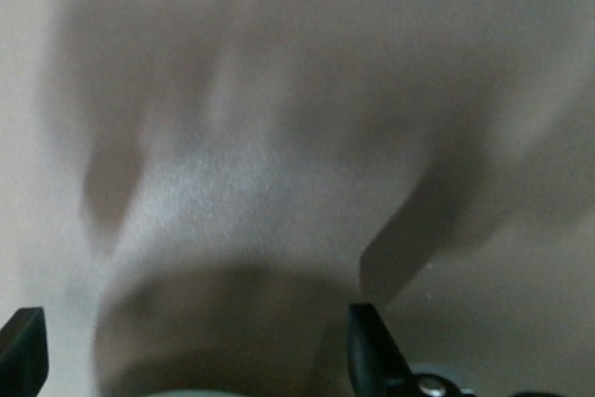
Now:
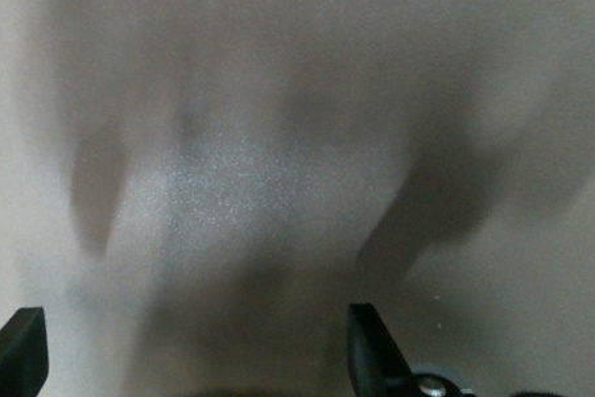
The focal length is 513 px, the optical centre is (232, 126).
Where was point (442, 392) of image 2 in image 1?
on the gripper
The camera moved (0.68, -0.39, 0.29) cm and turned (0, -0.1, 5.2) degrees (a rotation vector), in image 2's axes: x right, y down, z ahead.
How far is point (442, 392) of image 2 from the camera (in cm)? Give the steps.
Same point in image 1: it moves with the camera, so can't triangulate
Depth ~ 10.1 cm
